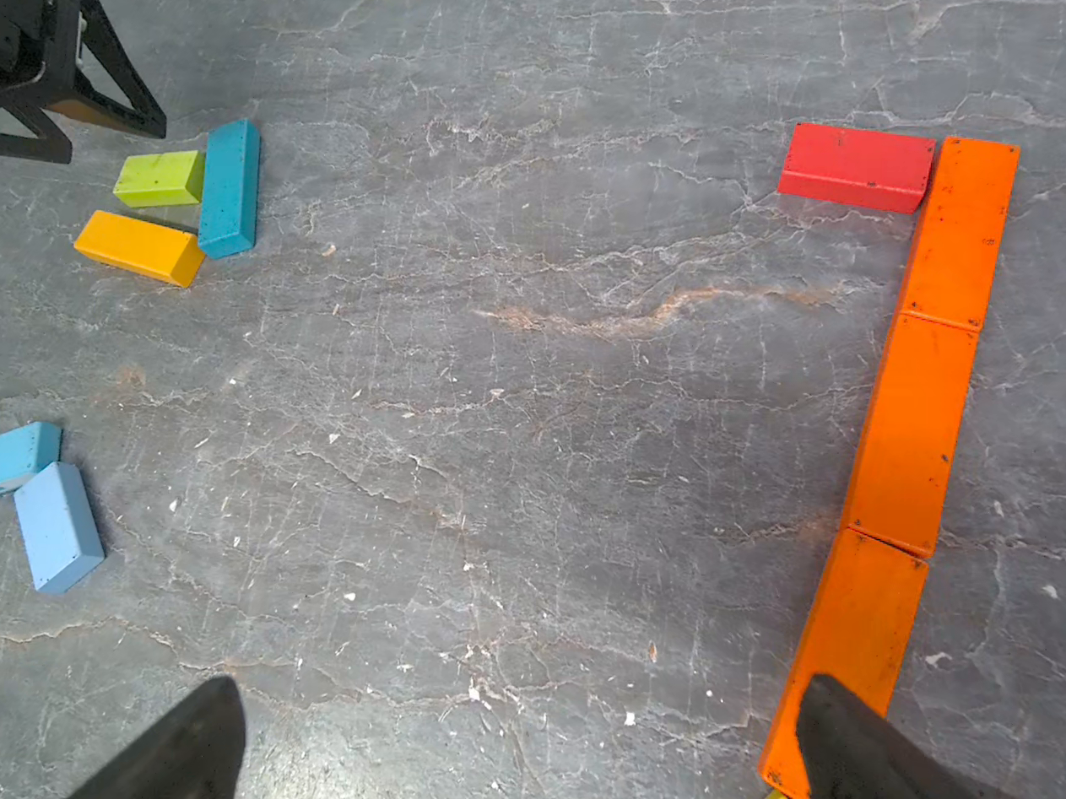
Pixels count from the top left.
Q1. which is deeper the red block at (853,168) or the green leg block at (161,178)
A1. The green leg block.

